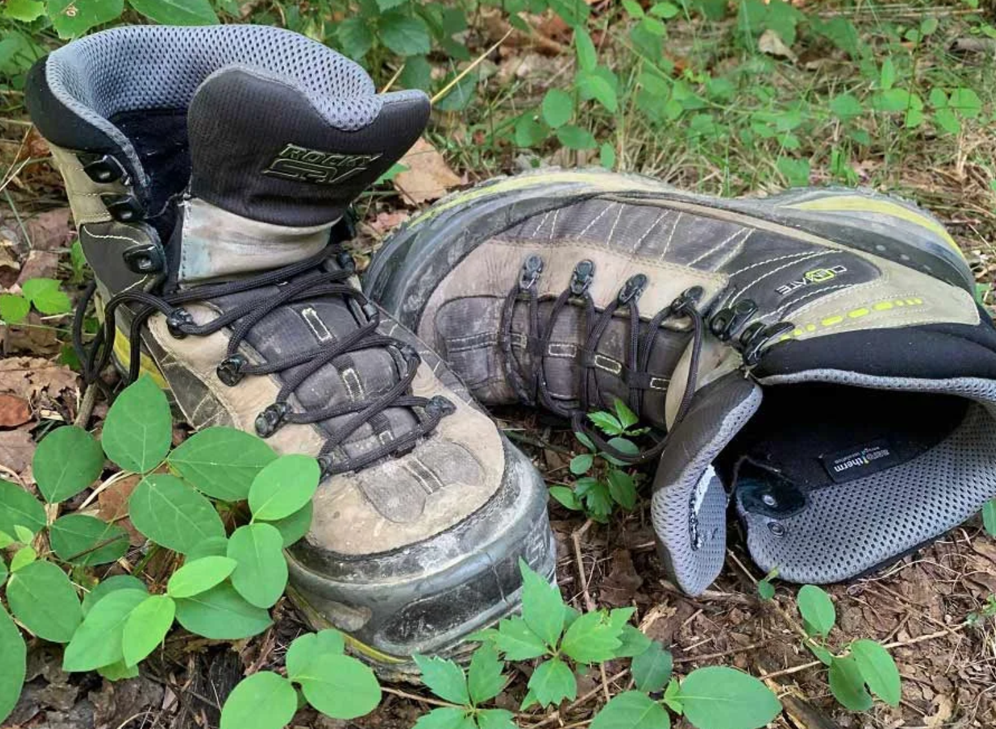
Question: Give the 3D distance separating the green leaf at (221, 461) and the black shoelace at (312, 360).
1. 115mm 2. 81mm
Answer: 2.

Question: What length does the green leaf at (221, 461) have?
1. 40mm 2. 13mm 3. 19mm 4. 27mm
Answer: 1.

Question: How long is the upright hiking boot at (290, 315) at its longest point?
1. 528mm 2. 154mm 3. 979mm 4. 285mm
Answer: 4.

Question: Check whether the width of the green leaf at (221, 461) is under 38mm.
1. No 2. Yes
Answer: 2.

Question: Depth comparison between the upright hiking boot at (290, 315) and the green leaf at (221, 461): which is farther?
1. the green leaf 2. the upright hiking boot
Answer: 2.

